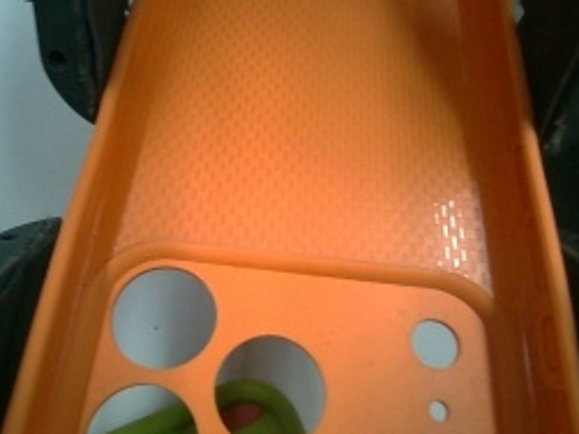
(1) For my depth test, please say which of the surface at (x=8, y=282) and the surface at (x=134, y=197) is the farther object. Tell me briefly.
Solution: I think the surface at (x=134, y=197).
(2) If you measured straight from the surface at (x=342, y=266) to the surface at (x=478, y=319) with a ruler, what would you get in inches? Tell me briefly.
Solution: Best guess: 0.9 in.
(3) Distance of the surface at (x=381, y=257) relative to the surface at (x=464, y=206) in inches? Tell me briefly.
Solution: I'd say 0.7 in.
